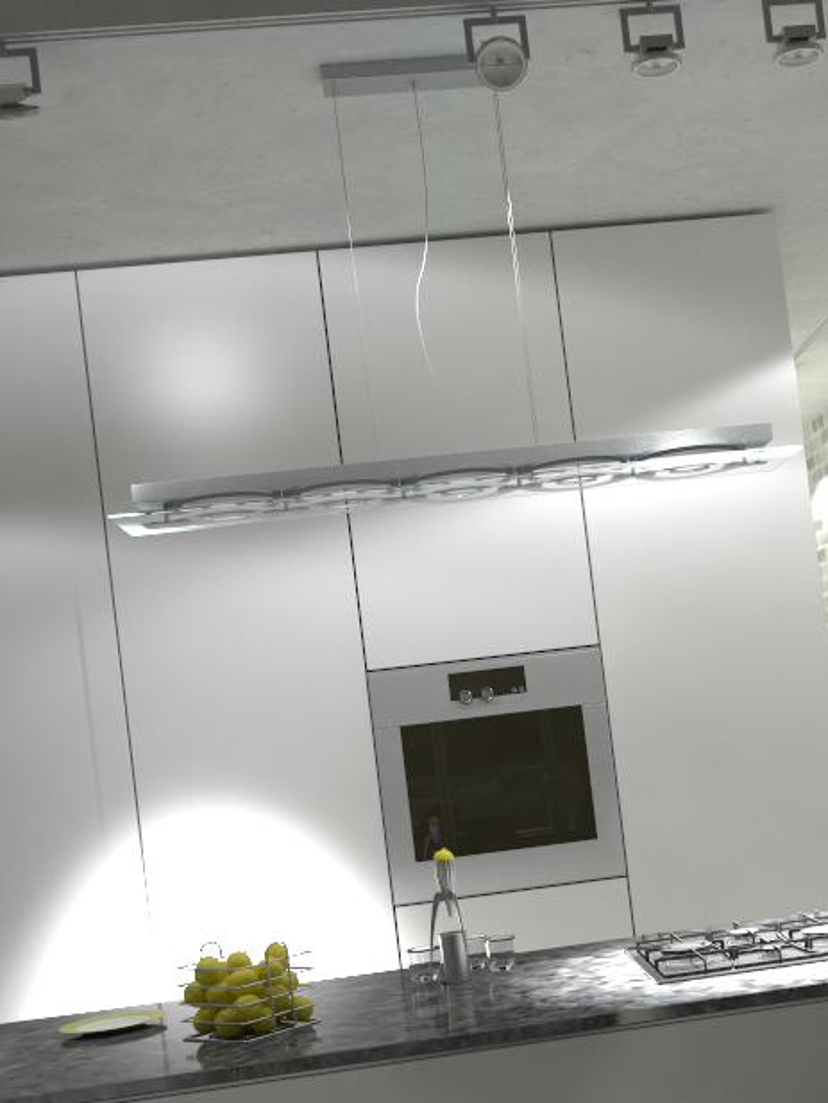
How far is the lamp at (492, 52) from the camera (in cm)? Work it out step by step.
Edge pixels: (496, 12), (496, 92)
True size ≈ 16.5 cm
Size in the image = 92 - 12 = 80 px
Focal length ≈ 1590 px
Depth = focal length × true size / size in the image = 1590 × 16.5 / 80 = 327.9 cm
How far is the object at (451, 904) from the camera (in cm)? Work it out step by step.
Edge pixels: (437, 848), (458, 983)
True size ≈ 29.1 cm
Size in the image = √((458 - 437)² + (983 - 848)²) = 137 px
Depth = focal length × true size / size in the image = 1590 × 29.1 / 137 = 337.7 cm
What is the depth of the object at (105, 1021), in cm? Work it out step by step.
Edge pixels: (59, 1031), (163, 1012)
True size ≈ 22.1 cm
Size in the image = √((163 - 59)² + (1031 - 1012)²) = 106 px
Depth = focal length × true size / size in the image = 1590 × 22.1 / 106 = 331.5 cm
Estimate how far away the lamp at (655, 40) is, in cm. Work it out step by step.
Edge pixels: (653, 2), (652, 78)
True size ≈ 15.9 cm
Size in the image = √((653 - 652)² + (78 - 2)²) = 76 px
Depth = focal length × true size / size in the image = 1590 × 15.9 / 76 = 332.6 cm
